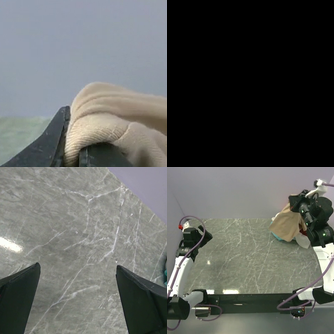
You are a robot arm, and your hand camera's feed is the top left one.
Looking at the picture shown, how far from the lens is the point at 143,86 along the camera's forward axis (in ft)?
2.345

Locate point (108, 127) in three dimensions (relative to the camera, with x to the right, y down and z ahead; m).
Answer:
(0.008, 0.014, 0.107)

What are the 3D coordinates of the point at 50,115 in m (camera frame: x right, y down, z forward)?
(-0.087, 0.085, 0.892)

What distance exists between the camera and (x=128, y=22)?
1.931 ft

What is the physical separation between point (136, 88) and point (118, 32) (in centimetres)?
16.1

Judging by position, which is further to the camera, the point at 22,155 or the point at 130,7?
the point at 130,7

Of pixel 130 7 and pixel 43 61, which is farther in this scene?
pixel 43 61

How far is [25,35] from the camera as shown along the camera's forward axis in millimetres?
681

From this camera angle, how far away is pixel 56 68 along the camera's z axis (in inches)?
29.05

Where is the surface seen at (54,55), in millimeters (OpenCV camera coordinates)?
(-61, -59, 706)

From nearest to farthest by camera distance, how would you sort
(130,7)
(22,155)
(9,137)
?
(22,155), (130,7), (9,137)

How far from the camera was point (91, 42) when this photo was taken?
0.650 meters

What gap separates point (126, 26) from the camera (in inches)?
23.50

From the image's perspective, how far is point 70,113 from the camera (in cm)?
13.4

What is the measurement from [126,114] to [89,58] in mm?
555

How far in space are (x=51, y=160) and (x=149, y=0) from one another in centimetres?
49.5

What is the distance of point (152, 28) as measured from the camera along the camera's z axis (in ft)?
1.921

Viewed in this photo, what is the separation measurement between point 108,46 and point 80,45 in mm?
57

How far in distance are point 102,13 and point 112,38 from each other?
0.201 ft

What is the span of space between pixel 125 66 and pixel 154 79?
0.218 feet

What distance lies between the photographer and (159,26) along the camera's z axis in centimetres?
57.8

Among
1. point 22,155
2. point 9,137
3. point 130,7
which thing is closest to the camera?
point 22,155
